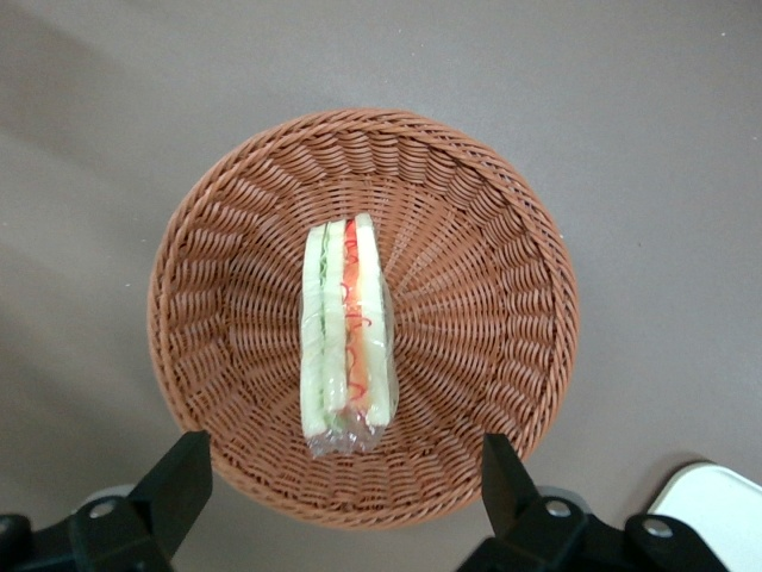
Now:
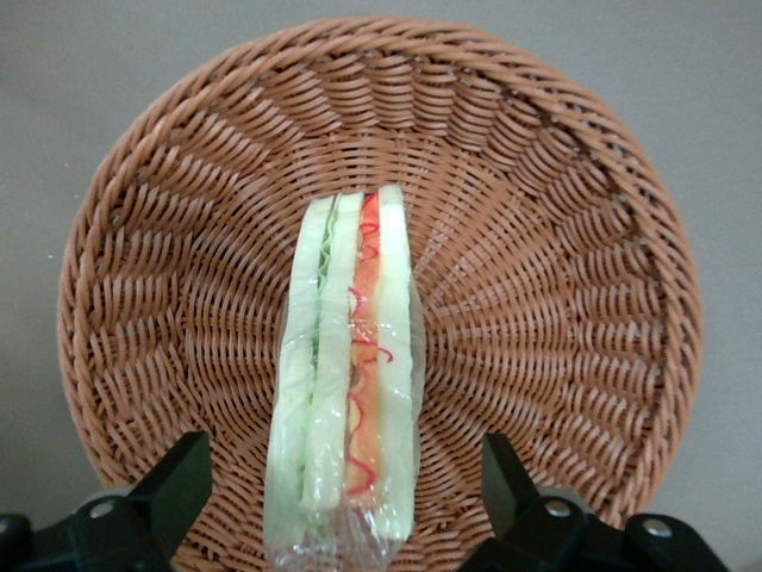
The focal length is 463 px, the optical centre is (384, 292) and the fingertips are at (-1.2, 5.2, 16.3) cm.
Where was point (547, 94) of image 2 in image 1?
[456, 148]
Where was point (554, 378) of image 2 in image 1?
[493, 336]
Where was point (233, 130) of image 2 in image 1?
[254, 187]
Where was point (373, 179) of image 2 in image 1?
[351, 209]
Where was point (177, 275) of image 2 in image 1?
[221, 289]
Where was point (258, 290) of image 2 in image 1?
[279, 293]
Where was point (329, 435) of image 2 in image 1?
[336, 369]
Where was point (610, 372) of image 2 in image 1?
[528, 327]
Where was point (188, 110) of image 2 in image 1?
[226, 179]
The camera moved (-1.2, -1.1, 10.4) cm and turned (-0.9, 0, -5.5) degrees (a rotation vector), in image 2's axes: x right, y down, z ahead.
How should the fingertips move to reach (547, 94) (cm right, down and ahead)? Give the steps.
Match in image 1: (456, 148)
Lens distortion: small
Without the rotation = (456, 148) rotated by (0.9, 0, 5.5) degrees = (470, 148)
Shift in x = 470 - 547 = -77 px
Pixels from centre = 470 - 384 = 86 px
Depth = (focal length * move right - pixels from centre * move ahead) / shift = (463 * (-1.2) - 86 * 10.4) / (-77) = (-555.6 - 894.4) / (-77) = -1450 / (-77) = 18.8 cm
Right of the camera = (x - centre x) * depth / focal length = (547 - 384) * 18.8 / 463 = 6.6 cm
Down from the camera = (y - centre y) * depth / focal length = (94 - 292) * 18.8 / 463 = -8.0 cm
From the fingertips = (right, down, depth) - fingertips = (6.6, -8.0, 18.8) - (-1.2, 5.2, 16.3) = (7.8, -13.2, 2.5) cm
Would closing now pinch that exact spot? no
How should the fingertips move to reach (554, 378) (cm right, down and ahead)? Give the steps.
Match in image 1: (493, 336)
Lens distortion: small
Without the rotation = (493, 336) rotated by (0.9, 0, 5.5) degrees = (488, 339)
Shift in x = 488 - 554 = -66 px
Pixels from centre = 488 - 384 = 104 px
Depth = (focal length * move right - pixels from centre * move ahead) / shift = (463 * (-1.2) - 104 * 10.4) / (-66) = (-555.6 - 1081.6) / (-66) = -1637.2 / (-66) = 24.8 cm
Right of the camera = (x - centre x) * depth / focal length = (554 - 384) * 24.8 / 463 = 9.1 cm
Down from the camera = (y - centre y) * depth / focal length = (378 - 292) * 24.8 / 463 = 4.6 cm
From the fingertips = (right, down, depth) - fingertips = (9.1, 4.6, 24.8) - (-1.2, 5.2, 16.3) = (10.3, -0.6, 8.5) cm
Would closing now pinch that exact spot? no
